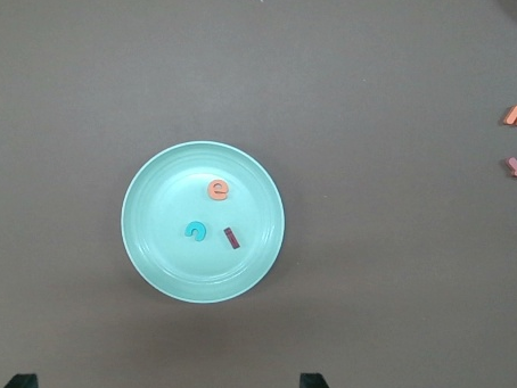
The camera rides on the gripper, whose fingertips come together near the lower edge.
Is the green plate @ (167, 197) positioned to the left or right of the gripper in this frame?
Answer: left
Ignoring left-right and up-down, how far ahead of the fingers along the approach axis is the green plate @ (167, 197) (mm)?
Answer: 393 mm
